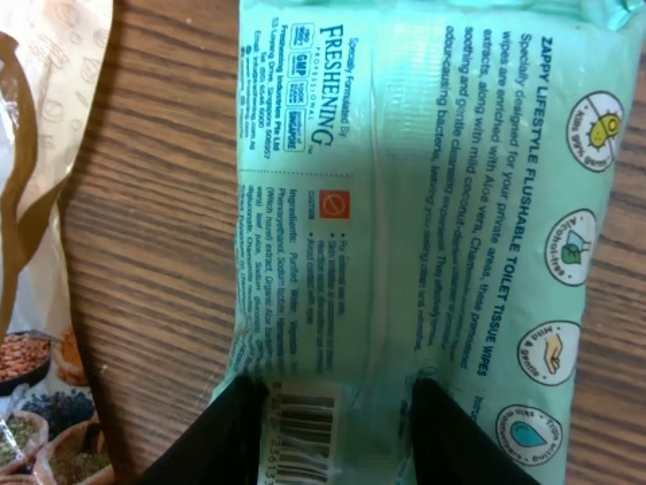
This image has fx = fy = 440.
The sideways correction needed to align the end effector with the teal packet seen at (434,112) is 1.4 cm to the right.
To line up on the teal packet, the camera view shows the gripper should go up.
